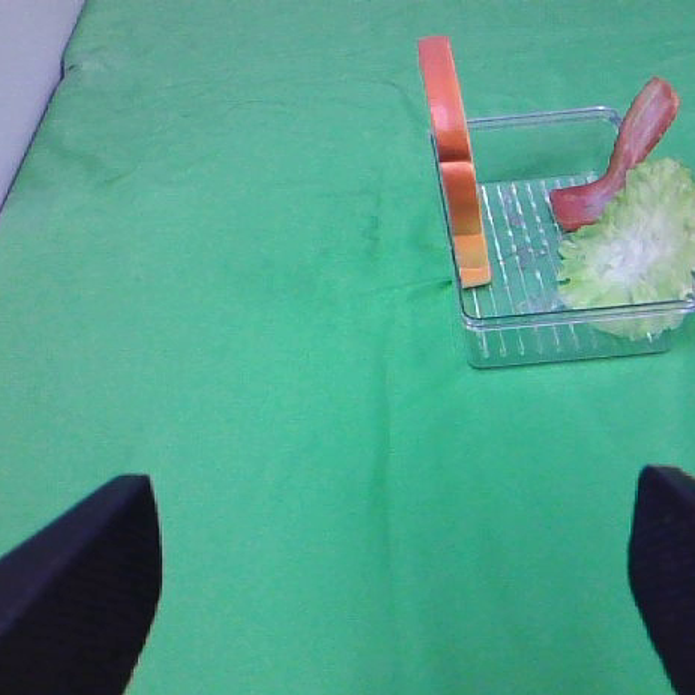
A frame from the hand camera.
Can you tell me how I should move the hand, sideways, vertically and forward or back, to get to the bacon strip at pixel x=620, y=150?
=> 0.160 metres right, 0.006 metres up and 0.405 metres forward.
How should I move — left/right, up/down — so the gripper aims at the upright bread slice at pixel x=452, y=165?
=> About 0.039 metres right and 0.010 metres up.
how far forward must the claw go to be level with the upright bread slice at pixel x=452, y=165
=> The upright bread slice at pixel x=452, y=165: 0.321 metres.
